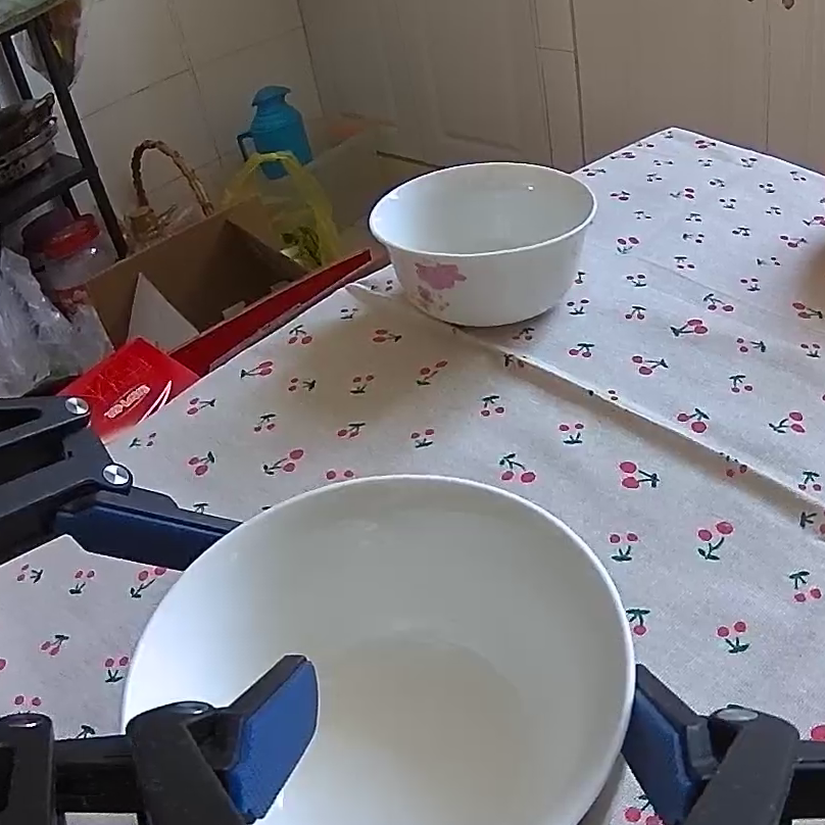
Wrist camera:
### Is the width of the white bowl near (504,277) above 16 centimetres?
no

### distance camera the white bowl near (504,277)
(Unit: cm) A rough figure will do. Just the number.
33

